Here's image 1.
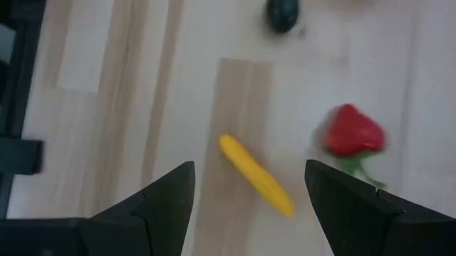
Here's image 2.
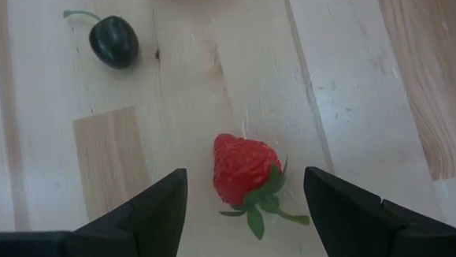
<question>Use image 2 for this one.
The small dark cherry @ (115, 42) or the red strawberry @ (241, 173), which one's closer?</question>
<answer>the red strawberry</answer>
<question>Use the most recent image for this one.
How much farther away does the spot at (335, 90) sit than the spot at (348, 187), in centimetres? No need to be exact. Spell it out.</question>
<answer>five centimetres</answer>
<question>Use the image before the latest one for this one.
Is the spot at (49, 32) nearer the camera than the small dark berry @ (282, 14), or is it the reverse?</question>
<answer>the small dark berry @ (282, 14)</answer>
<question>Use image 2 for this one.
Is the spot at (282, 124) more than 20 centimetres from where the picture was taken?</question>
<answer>no</answer>
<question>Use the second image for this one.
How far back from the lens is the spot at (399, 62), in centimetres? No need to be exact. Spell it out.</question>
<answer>thirteen centimetres</answer>
